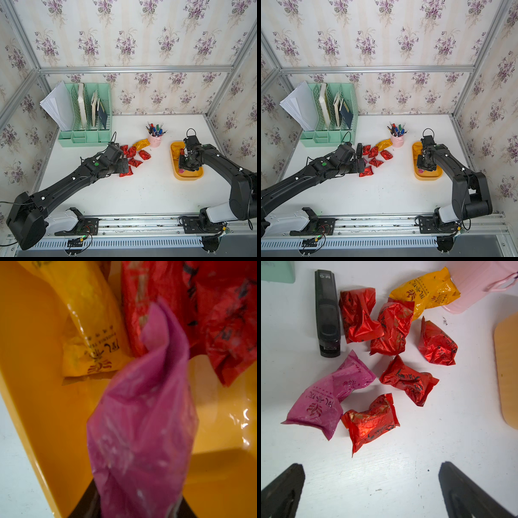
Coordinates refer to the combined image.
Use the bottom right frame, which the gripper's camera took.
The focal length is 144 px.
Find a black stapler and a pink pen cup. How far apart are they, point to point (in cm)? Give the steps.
Black stapler: at (327, 314), depth ≈ 18.0 cm
Pink pen cup: at (481, 281), depth ≈ 21.8 cm
Offset across the image ≈ 23.1 cm
Depth offset = 21.8 - 18.0 = 3.8 cm
Straight-line distance = √(offset across the image² + depth offset²) = √(23.1² + 3.8²) = 23.4 cm
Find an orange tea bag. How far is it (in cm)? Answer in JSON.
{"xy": [425, 290], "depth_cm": 22.0}
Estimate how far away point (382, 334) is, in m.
0.202
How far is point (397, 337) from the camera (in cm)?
21.4
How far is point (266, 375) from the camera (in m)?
0.193
